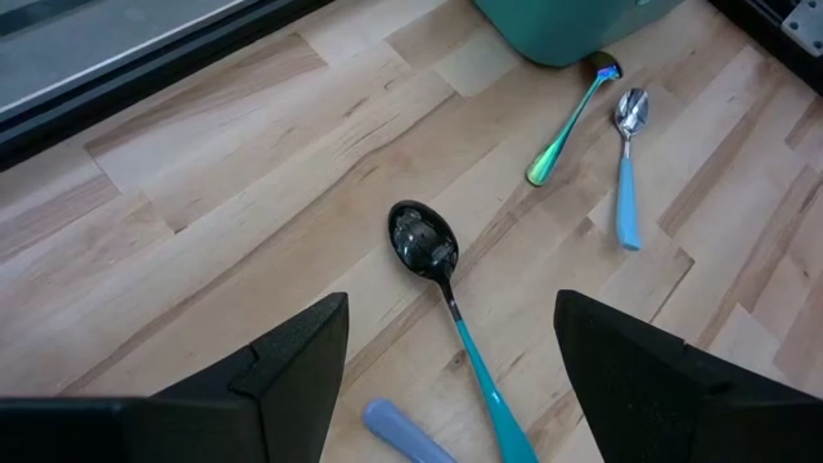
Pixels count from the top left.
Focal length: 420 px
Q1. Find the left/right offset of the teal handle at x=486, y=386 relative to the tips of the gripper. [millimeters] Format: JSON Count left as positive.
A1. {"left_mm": -34}

